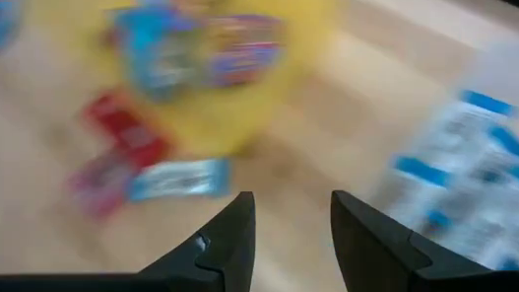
**Question:** Suppose the slim blue-and-white candy bar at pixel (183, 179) was the goal and the gripper had been traveling to the right as the camera sees it. Has it stopped short or overshot?
**Answer:** overshot

**Question:** To centre the red packet at pixel (139, 144) in the photo, should the red packet at pixel (139, 144) be slid right or left, as seen from the camera?
**Answer:** right

**Question:** If a conveyor moved the slim blue-and-white candy bar sideways until it reached the gripper, would it carry the slim blue-and-white candy bar left or right in the camera image?
**Answer:** right

